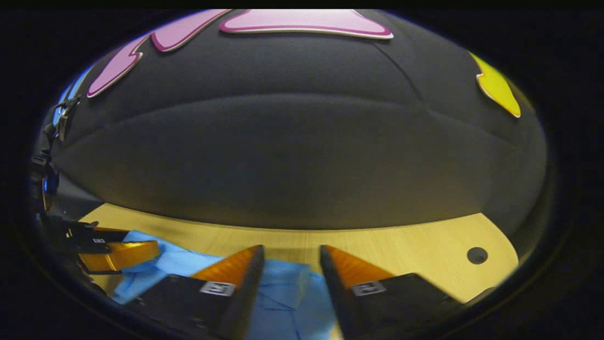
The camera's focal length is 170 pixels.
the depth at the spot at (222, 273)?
8.2 cm
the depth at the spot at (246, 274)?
8.6 cm
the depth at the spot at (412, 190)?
22.0 cm
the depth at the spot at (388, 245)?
21.8 cm
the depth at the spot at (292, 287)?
15.3 cm
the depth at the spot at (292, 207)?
24.0 cm
